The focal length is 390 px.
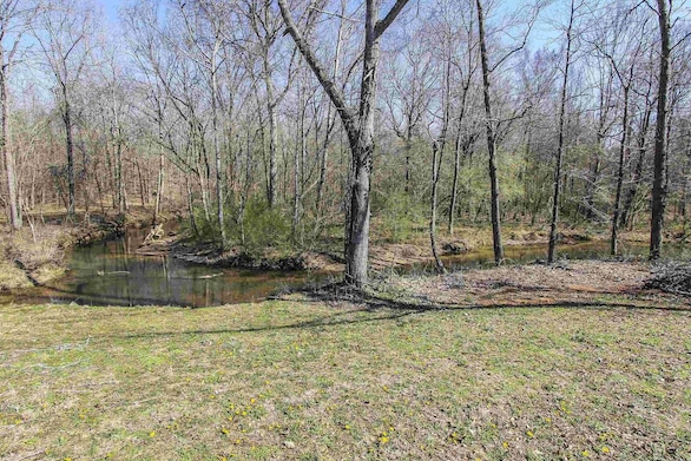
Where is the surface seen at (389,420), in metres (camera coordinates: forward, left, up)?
(3.20, -0.36, -1.55)

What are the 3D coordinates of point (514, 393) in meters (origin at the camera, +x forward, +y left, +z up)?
(3.58, -1.54, -1.48)

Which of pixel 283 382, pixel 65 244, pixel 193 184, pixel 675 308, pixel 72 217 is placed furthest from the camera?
pixel 193 184

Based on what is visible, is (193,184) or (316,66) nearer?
(316,66)

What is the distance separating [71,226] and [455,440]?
24571mm

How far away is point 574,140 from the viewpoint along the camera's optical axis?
17.4 metres

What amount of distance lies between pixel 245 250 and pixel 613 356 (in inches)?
556

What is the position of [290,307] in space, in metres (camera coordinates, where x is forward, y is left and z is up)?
(6.98, 0.98, -1.36)

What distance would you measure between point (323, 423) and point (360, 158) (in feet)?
16.1

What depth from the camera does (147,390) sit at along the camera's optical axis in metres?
3.64

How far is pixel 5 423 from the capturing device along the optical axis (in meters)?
3.02

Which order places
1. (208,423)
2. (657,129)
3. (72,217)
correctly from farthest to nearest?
(72,217)
(657,129)
(208,423)

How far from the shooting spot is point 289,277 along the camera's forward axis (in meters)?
14.3

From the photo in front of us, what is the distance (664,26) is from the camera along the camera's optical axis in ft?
30.7

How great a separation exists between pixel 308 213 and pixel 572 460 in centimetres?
1613

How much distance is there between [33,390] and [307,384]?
2.46 metres

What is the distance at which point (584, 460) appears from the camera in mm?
2708

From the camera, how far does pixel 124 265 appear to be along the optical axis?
15.9 meters

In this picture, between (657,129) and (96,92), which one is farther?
(96,92)

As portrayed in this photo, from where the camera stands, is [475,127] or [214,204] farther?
[214,204]

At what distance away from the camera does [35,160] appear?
26.4m

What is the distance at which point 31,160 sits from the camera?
25382 mm

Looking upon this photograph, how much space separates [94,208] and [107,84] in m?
10.6
